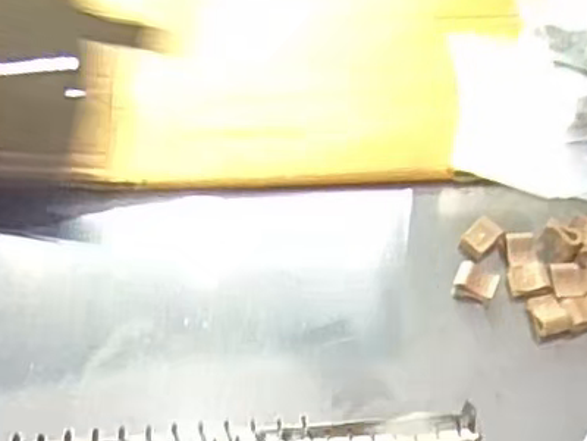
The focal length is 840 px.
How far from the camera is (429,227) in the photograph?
24.26 inches

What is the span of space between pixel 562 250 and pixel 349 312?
15.9 centimetres

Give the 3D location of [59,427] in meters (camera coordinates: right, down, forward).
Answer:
(-0.142, 0.125, 0.506)

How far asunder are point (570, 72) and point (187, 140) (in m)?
0.301

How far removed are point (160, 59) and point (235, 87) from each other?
0.060 metres

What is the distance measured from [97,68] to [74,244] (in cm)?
13.4

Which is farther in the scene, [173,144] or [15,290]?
[173,144]

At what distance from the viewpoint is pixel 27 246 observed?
596 millimetres

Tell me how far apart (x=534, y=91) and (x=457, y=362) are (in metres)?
0.234

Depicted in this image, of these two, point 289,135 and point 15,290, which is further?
point 289,135

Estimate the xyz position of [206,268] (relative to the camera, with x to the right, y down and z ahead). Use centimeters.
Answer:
(-6.2, 3.4, 59.3)

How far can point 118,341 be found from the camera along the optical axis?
0.556 metres

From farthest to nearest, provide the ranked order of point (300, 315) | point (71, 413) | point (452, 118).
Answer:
1. point (452, 118)
2. point (300, 315)
3. point (71, 413)

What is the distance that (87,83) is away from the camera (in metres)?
0.632

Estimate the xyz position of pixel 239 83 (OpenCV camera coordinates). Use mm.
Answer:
(-41, -106, 662)

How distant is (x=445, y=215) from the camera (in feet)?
2.042

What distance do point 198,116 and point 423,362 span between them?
256mm

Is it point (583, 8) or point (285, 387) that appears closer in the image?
point (285, 387)

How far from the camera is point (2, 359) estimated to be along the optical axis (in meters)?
0.543

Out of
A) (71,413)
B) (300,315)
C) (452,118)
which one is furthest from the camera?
(452,118)

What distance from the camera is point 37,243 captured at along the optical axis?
0.600m

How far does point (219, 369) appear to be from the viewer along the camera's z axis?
0.540 m

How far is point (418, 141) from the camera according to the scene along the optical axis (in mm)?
641
